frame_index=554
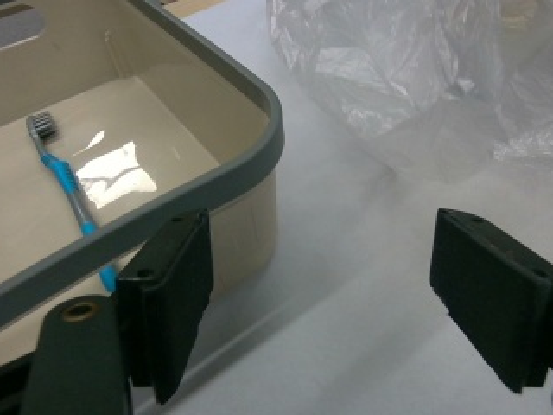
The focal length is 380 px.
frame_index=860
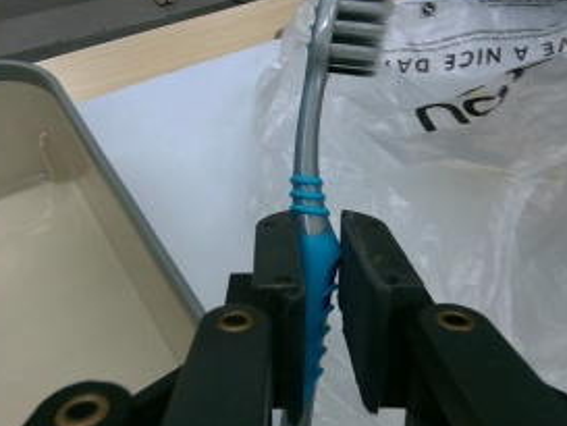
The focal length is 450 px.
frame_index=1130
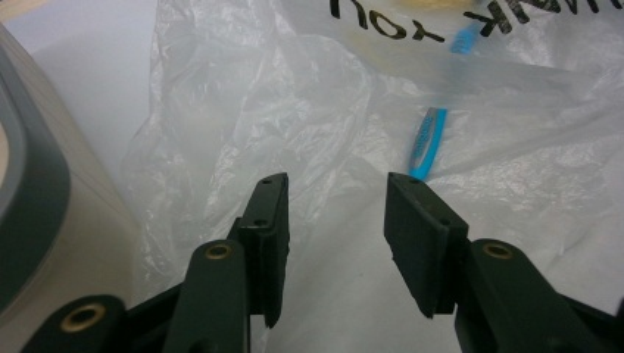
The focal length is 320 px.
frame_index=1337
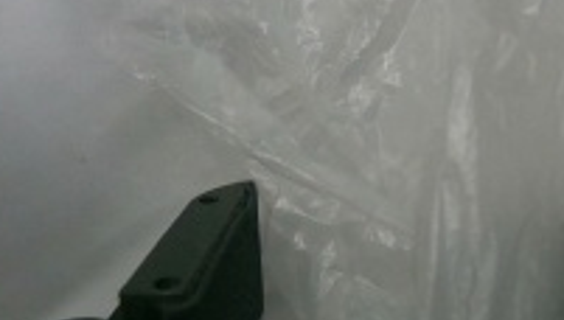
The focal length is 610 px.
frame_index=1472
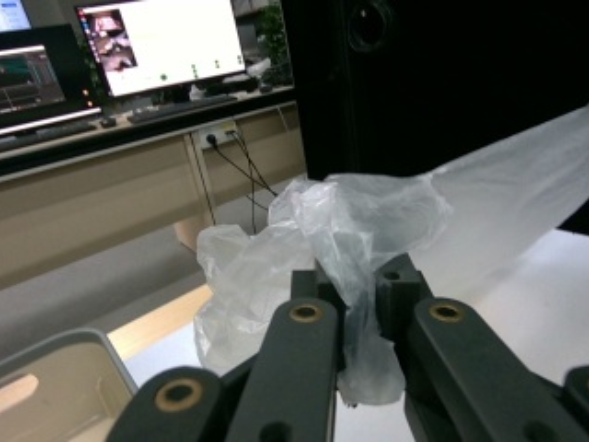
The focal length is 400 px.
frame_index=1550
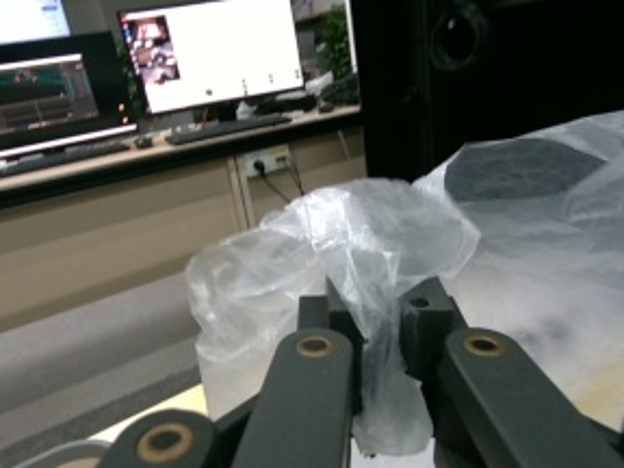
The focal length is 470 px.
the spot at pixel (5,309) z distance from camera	1379 millimeters
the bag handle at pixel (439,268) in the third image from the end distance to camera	89 millimeters
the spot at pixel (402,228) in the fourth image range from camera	92 millimeters
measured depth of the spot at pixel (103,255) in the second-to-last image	2398 millimeters
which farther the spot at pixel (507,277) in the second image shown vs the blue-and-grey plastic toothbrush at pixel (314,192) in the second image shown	the spot at pixel (507,277) in the second image shown
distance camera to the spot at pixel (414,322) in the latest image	80 millimeters
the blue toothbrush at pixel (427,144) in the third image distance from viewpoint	178 millimeters
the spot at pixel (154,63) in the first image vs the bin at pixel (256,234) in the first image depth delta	91 millimeters
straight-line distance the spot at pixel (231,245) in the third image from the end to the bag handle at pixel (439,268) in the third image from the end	32 millimeters
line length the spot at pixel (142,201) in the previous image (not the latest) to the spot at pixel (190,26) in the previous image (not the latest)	779 millimeters
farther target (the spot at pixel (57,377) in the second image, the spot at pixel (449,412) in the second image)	the spot at pixel (57,377) in the second image
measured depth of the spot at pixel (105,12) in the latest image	4231 millimeters
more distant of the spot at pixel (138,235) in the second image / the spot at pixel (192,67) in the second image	the spot at pixel (192,67) in the second image
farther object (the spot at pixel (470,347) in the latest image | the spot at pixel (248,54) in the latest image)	the spot at pixel (248,54) in the latest image
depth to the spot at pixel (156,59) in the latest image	1709 millimeters
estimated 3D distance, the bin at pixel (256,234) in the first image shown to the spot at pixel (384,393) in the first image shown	93 millimeters
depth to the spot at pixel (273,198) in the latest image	1751 millimeters
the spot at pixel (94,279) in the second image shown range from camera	270 millimeters
